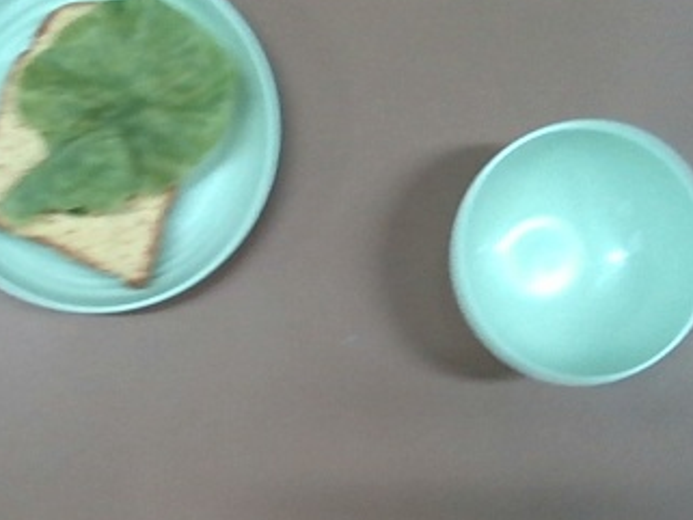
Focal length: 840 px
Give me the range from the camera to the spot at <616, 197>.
48.6 centimeters
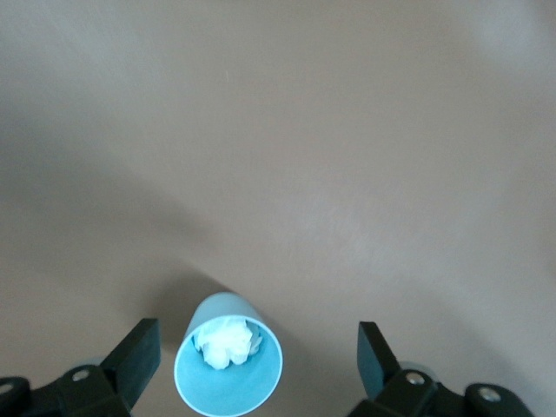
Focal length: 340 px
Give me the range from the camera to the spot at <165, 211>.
29.3 centimeters
